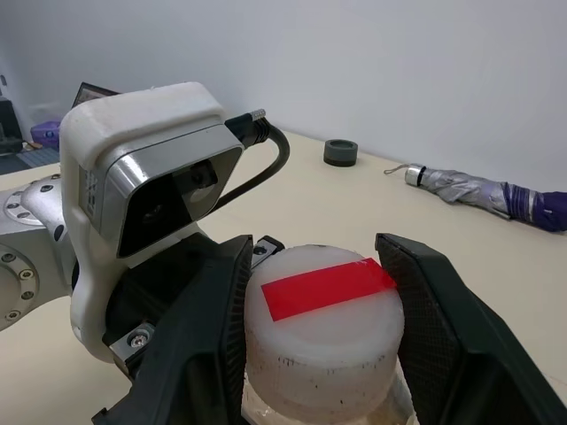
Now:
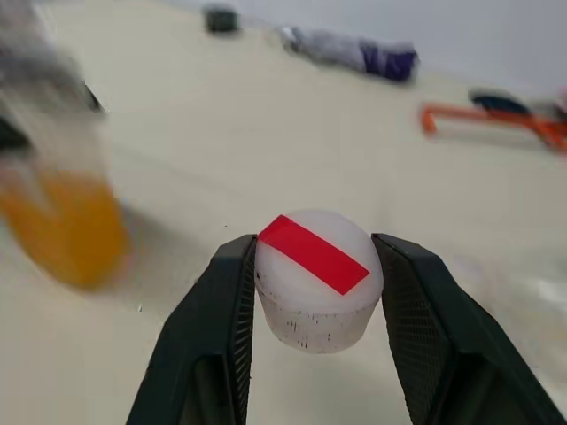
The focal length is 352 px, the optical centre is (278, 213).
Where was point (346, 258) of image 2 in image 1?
moved
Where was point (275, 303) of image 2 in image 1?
moved
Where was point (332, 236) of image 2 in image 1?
moved
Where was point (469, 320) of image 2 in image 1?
on the gripper
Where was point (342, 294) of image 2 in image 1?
moved
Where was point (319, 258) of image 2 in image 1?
moved
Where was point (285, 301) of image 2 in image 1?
moved
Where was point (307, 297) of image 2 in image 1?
moved
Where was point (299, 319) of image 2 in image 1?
moved
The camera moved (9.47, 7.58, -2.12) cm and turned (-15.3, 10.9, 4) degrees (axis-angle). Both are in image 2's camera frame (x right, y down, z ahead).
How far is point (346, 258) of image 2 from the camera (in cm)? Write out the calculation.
In image 1: it moved, so can't triangulate
Estimated depth ~ 8.5 cm
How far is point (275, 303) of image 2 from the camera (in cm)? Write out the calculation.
In image 1: it moved, so can't triangulate
Estimated depth ~ 8.5 cm
